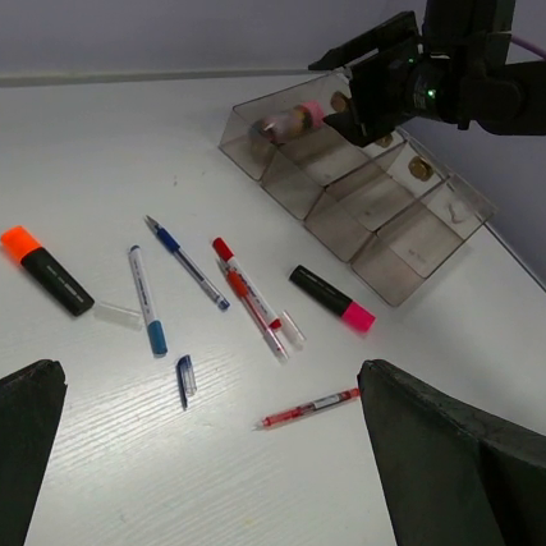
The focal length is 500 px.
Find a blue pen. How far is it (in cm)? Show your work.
Position in the image: (165, 237)
Endpoints: (146, 216), (227, 309)
Apparent span = √((227 - 146)² + (309 - 216)²) = 123 px
True span ≈ 13.5 cm
Distance = focal length · true span / apparent span = 500 · 13.5 / 123 = 54.9 cm
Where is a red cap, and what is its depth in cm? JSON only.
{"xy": [221, 248], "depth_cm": 54.4}
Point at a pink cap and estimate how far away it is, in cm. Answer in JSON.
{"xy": [358, 319], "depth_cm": 54.7}
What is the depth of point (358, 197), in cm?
69.2
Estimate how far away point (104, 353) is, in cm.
43.5
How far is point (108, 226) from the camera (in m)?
0.52
